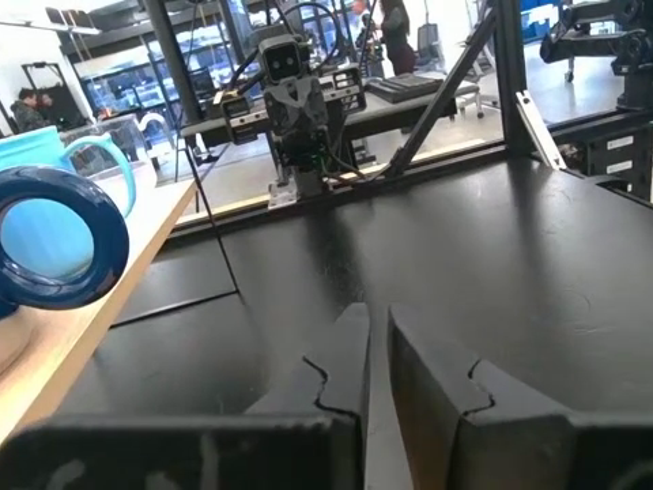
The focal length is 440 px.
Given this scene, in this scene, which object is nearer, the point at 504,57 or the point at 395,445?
the point at 395,445

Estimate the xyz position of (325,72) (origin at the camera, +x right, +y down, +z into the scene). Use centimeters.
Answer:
(-0.1, -22.9, 58.7)

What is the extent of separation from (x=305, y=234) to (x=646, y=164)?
0.64 meters

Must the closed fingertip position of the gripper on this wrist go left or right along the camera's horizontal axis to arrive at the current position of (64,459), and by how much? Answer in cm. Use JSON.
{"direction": "left", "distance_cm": 3.4}

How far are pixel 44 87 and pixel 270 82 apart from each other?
4711 mm

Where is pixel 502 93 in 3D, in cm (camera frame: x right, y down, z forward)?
(29.7, -25.6, 73.5)

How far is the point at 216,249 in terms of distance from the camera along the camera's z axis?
2.287 ft

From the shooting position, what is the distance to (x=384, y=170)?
0.77 m

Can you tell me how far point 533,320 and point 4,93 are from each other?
526.1 centimetres

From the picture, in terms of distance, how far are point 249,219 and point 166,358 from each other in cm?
36.8

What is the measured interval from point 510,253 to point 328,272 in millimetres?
207

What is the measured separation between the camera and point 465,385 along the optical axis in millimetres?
64

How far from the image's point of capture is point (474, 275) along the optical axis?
0.44 meters

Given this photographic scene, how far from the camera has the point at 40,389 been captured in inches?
6.97

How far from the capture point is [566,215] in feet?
1.66

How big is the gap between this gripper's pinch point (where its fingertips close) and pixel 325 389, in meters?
0.05

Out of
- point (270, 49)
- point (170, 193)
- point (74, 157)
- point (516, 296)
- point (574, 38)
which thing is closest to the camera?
point (74, 157)

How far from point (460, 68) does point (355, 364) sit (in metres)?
0.75

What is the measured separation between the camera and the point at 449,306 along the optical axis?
1.326 ft

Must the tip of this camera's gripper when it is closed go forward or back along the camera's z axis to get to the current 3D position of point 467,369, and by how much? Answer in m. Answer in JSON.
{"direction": "back", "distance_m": 0.040}

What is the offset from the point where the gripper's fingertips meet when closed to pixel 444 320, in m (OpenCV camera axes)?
(0.091, 0.047, 0.278)

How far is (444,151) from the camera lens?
0.83m

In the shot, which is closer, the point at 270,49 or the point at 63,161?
the point at 63,161

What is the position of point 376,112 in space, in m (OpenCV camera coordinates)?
(0.136, -0.362, 1.201)

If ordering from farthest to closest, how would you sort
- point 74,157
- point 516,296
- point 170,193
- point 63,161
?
point 170,193 → point 516,296 → point 74,157 → point 63,161

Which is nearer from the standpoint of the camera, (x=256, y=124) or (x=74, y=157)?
(x=74, y=157)

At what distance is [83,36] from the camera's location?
4265 millimetres
